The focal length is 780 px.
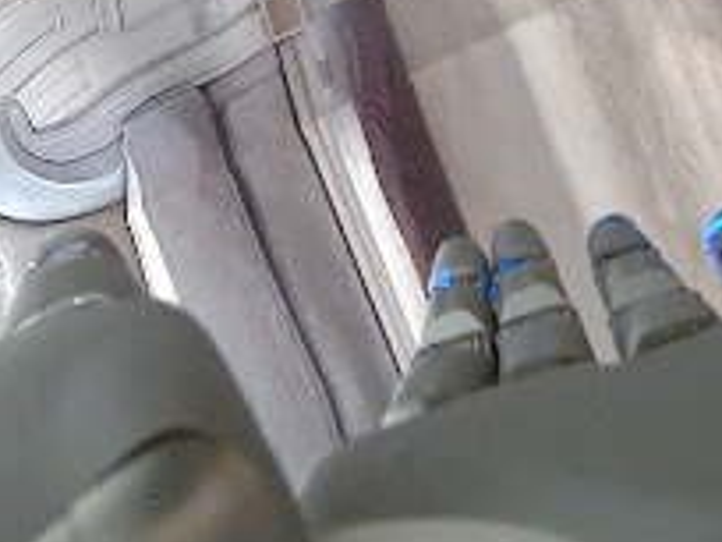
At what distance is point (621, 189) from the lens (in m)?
0.394

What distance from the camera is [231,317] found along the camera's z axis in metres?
0.482

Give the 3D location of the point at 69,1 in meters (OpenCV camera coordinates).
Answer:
(-0.193, -0.163, 0.494)

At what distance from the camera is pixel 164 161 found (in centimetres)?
47.7

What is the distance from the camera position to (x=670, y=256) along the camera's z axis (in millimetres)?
389

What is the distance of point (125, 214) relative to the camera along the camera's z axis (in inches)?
20.53

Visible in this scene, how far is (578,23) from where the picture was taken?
15.43 inches

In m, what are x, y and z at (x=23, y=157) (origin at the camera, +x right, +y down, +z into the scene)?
(-0.249, -0.078, 0.562)

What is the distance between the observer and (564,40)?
1.294 ft

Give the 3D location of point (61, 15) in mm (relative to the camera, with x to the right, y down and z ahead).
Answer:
(-198, -155, 495)

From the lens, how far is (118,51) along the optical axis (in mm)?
482

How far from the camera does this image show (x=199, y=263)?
0.481 m
